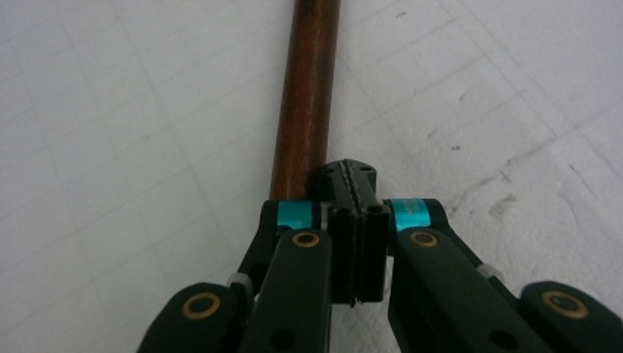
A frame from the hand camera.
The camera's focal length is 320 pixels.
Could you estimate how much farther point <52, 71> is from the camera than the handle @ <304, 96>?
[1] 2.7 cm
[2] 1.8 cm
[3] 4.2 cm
[3] 4.2 cm
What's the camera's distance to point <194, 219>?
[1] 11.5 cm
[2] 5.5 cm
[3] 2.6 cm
[1] 11.5 cm
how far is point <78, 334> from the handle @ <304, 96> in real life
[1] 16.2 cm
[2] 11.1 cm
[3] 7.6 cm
[2] 11.1 cm
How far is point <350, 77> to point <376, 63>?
1.2 cm
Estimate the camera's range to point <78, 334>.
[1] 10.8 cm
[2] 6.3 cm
[1] 10.8 cm
